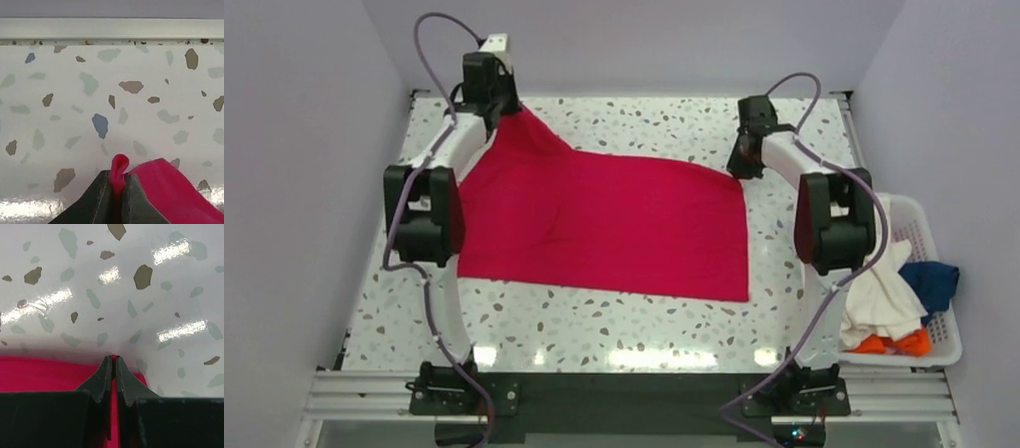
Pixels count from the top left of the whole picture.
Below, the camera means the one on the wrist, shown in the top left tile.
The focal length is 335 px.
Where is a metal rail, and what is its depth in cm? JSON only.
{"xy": [132, 29], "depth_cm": 30.5}
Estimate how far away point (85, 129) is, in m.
0.278
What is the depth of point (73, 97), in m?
0.283
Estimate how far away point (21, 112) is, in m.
0.275
